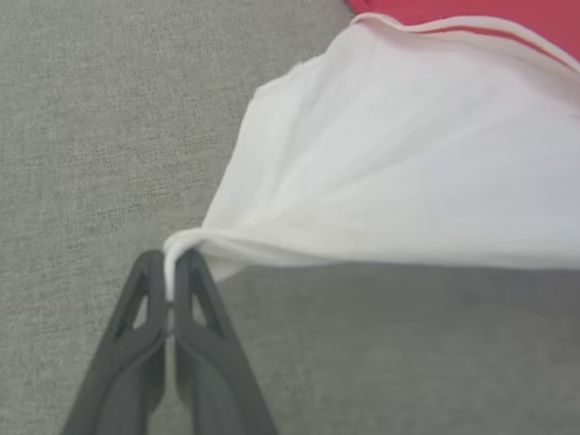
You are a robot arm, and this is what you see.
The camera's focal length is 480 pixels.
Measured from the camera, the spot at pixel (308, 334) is 0.16 meters away.
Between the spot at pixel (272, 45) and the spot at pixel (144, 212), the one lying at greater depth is the spot at pixel (272, 45).
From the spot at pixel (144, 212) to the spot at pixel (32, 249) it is 0.04 meters.
